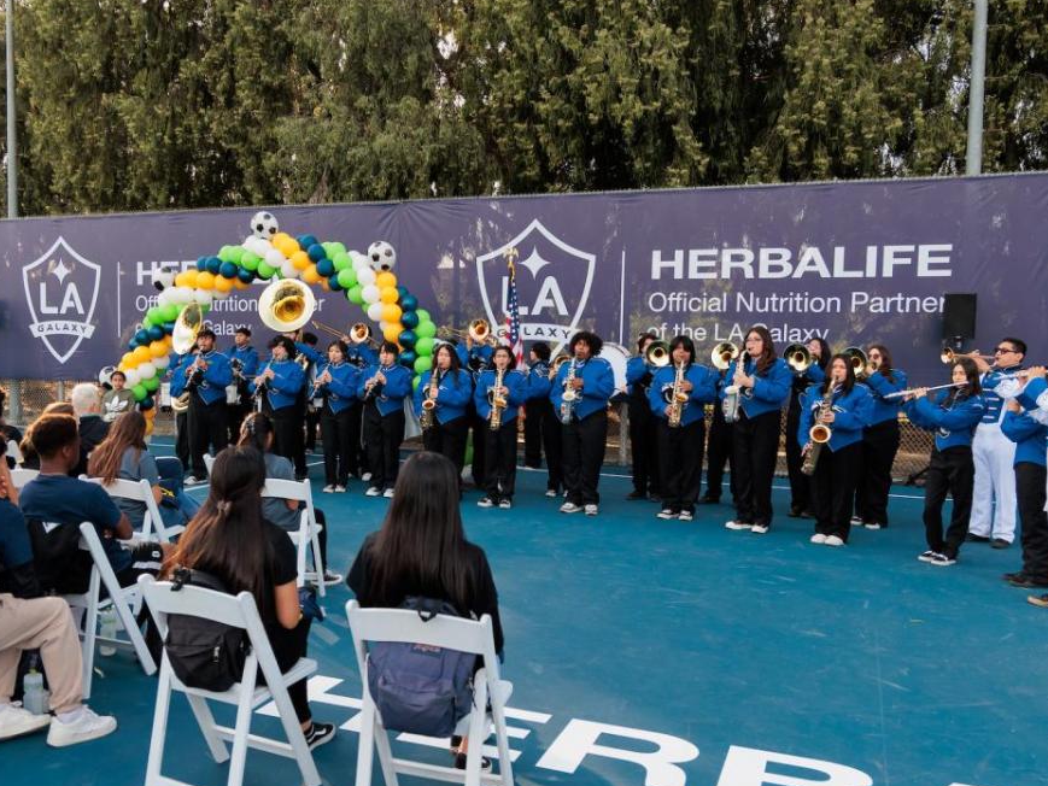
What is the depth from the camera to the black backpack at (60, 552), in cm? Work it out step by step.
Edge pixels: (59, 522), (59, 595)
Physical span parallel to the image plane ~ 32.2 cm
Span in the image = 595 - 522 = 73 px
Focal length ~ 1010 px
Depth = focal length * physical span / span in the image = 1010 * 32.2 / 73 = 445.5 cm
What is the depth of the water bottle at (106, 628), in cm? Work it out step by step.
Edge pixels: (108, 606), (108, 656)
Physical span parallel to the image plane ~ 26.0 cm
Span in the image = 656 - 606 = 50 px
Depth = focal length * physical span / span in the image = 1010 * 26.0 / 50 = 525.2 cm
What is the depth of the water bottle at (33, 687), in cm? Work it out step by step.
Edge pixels: (36, 667), (34, 713)
Physical span parallel to the image plane ~ 21.0 cm
Span in the image = sqrt((36 - 34)**2 + (713 - 667)**2) = 46 px
Depth = focal length * physical span / span in the image = 1010 * 21.0 / 46 = 461.1 cm
